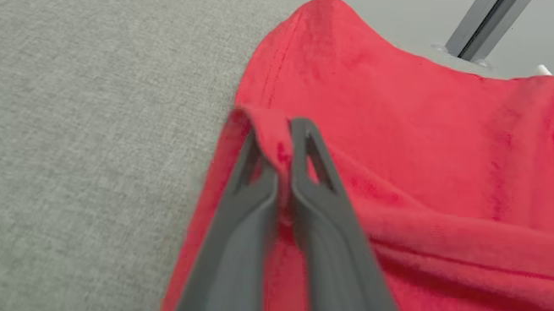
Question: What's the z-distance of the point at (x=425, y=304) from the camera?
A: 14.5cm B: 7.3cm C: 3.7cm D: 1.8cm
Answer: A

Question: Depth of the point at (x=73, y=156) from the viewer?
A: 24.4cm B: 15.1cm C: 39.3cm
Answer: B

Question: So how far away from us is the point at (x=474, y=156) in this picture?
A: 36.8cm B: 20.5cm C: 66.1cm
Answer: B

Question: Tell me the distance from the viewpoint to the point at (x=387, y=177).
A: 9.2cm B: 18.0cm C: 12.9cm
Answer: B

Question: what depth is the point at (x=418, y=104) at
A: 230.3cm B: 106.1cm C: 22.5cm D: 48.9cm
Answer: C

